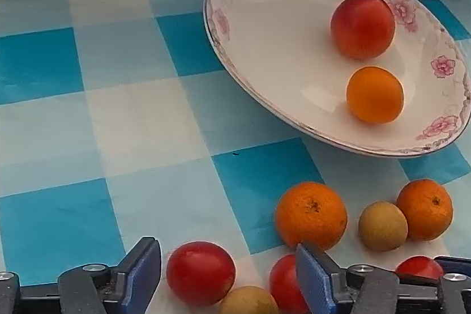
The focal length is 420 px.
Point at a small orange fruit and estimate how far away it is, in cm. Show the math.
Pixel: (312, 212)
Edge pixels: (275, 212), (347, 218)
Size in pixels = sqrt((347 - 275)**2 + (218 - 212)**2) = 72 px
Real size ~ 3.3 cm
Depth = focal length * real size / size in pixels = 420 * 3.3 / 72 = 19.2 cm
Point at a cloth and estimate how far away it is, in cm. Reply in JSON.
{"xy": [29, 119], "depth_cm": 20.5}
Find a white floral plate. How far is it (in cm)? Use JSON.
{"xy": [268, 7], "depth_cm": 27.9}
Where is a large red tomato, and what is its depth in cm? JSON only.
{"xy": [198, 268], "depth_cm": 16.2}
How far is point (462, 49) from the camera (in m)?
0.320
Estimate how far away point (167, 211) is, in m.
0.197
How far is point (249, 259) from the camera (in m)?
0.192
